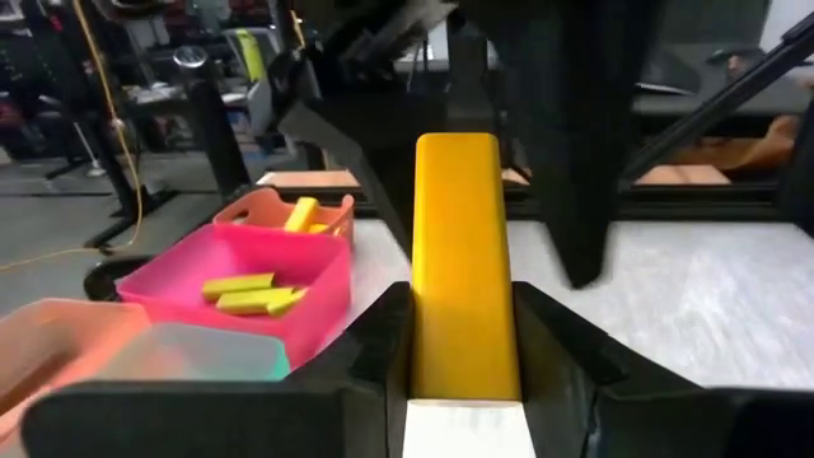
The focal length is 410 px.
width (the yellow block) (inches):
0.9
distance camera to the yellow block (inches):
4.1
